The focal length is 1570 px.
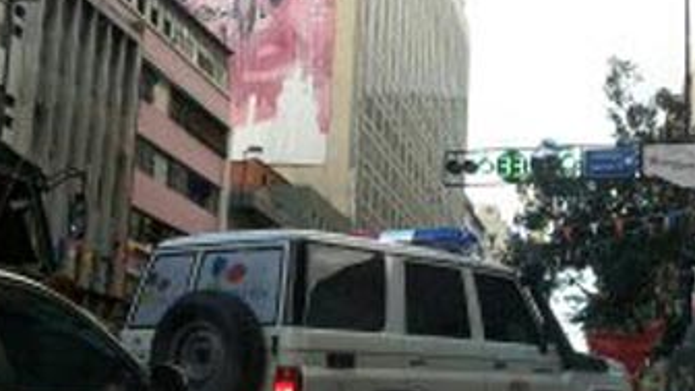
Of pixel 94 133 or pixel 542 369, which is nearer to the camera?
pixel 542 369

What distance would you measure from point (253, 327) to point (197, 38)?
6351 cm

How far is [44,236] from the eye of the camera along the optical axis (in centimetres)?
1071

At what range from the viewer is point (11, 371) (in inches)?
235

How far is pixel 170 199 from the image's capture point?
211 ft

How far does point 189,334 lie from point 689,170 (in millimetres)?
21662

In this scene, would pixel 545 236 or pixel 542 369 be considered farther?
pixel 545 236

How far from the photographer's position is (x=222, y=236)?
1087 centimetres

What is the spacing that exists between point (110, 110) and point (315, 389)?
48.4 meters

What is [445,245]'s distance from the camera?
642 inches

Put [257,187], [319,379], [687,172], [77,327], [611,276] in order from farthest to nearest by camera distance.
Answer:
[257,187] > [611,276] > [687,172] > [319,379] > [77,327]

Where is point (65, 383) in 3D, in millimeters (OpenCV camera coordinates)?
(-1118, 746, 6313)

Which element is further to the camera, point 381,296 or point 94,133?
point 94,133

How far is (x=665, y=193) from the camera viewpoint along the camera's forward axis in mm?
42259

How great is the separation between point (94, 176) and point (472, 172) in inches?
890

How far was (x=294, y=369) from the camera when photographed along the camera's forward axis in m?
9.60

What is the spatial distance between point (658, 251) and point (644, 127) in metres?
3.51

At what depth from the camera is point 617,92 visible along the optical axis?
4316cm

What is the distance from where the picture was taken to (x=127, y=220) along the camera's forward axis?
5826cm

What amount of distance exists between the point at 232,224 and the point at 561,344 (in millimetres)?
63133

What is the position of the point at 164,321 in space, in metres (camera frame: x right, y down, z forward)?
(-1.15, 0.79, 9.94)

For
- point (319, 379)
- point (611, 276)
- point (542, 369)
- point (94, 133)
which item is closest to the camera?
point (319, 379)

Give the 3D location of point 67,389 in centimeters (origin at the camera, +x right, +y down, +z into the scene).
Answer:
(-111, 77, 629)
